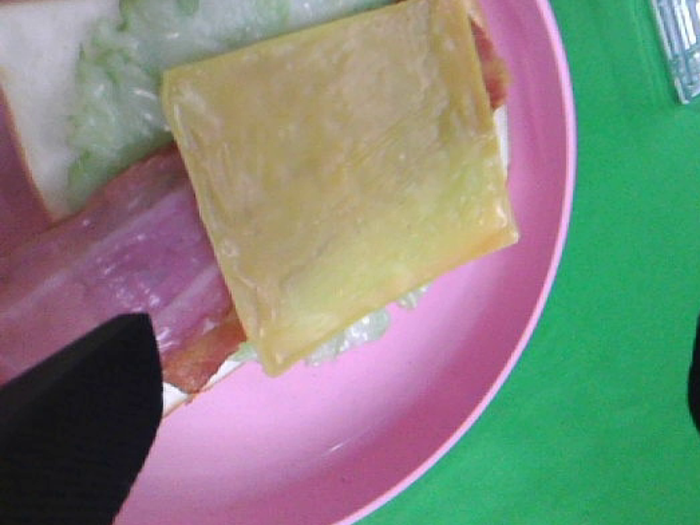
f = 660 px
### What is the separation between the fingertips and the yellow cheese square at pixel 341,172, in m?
0.084 m

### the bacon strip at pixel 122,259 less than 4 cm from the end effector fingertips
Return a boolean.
false

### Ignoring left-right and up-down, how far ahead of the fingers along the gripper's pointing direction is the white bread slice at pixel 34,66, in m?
0.066 m

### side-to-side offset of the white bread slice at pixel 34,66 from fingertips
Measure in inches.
left 3.8 in

